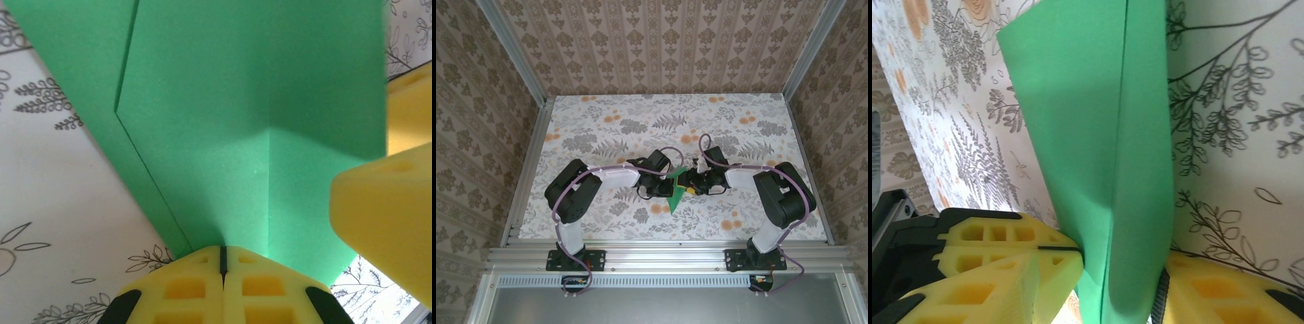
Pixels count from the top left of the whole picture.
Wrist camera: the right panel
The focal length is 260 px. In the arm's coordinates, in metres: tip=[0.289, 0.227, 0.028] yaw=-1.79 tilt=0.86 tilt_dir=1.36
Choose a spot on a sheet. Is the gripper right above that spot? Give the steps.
Sheet: at (1108, 135)
Spot straight below the gripper: (1127, 238)
Offset right in the picture ≈ -0.009 m
Offset up in the picture ≈ 0.041 m
Picture right, in the arm's axes = (cos(yaw), sin(yaw)) = (cos(-1.79), sin(-1.79)) = (-0.217, -0.976)
Picture up, in the arm's axes = (-sin(yaw), cos(yaw)) = (0.976, -0.217)
Move = offset right · picture right + offset up · picture up = -0.009 · (-0.217, -0.976) + 0.041 · (0.976, -0.217) = (0.042, 0.000) m
Target = tip + move = (0.289, 0.227) + (0.042, 0.000) = (0.331, 0.227) m
Length of the move = √(0.042² + 0.000²) = 0.042 m
Lined up (within 0.02 m)? 0.042 ≥ 0.02, so no
